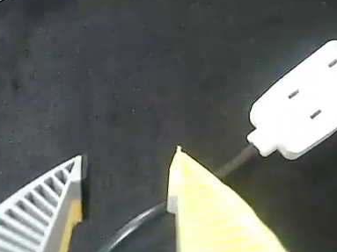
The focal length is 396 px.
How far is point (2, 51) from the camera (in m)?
0.212
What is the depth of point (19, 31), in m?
0.213
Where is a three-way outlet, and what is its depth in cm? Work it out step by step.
Location: (320, 99)
Endpoints: (288, 73), (334, 131)
Size in the image = √((334 − 288)² + (131 − 73)²) = 74 px
Actual size ≈ 2.8 cm
Depth = focal length × actual size / size in the image = 396 × 2.8 / 74 = 15.0 cm
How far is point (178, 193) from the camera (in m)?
0.111
